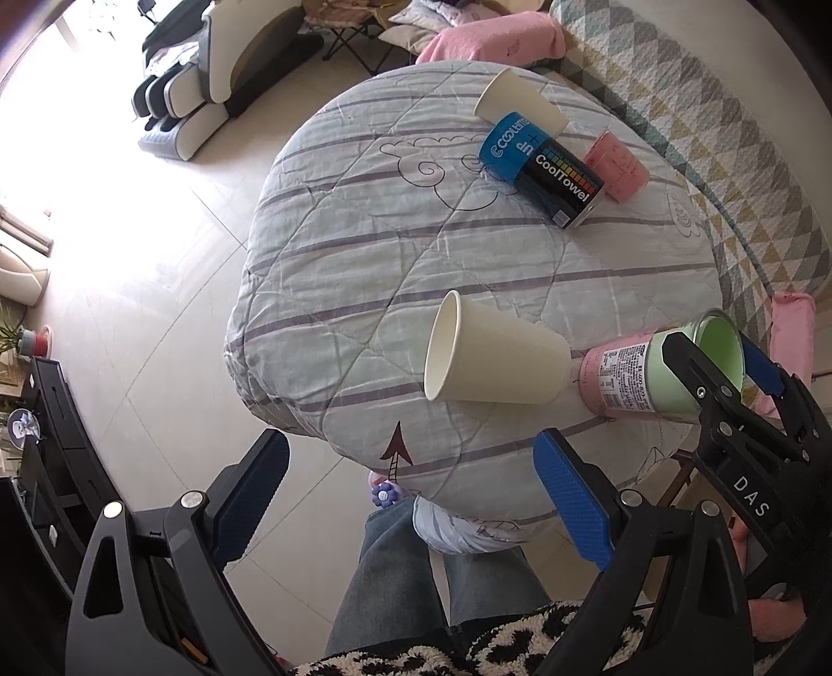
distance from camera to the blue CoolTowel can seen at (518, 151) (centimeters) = 23
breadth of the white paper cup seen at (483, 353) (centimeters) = 6
